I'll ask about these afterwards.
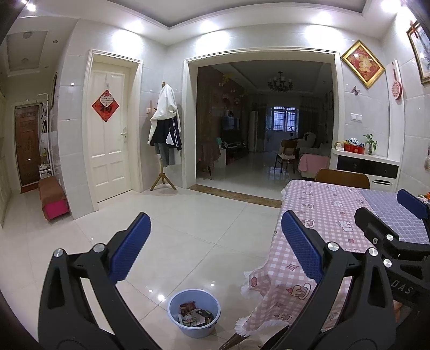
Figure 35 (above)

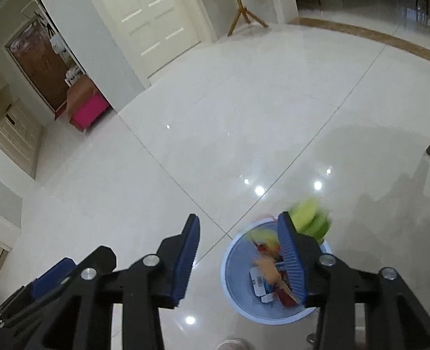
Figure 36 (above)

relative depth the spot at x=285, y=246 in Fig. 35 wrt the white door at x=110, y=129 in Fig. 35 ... -1.64 m
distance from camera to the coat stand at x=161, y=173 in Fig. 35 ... 2.62 m
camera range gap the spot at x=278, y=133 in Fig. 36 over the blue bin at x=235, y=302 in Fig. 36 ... 0.54 m
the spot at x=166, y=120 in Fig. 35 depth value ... 2.15 m
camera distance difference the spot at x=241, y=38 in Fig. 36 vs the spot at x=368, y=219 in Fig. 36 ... 1.16 m
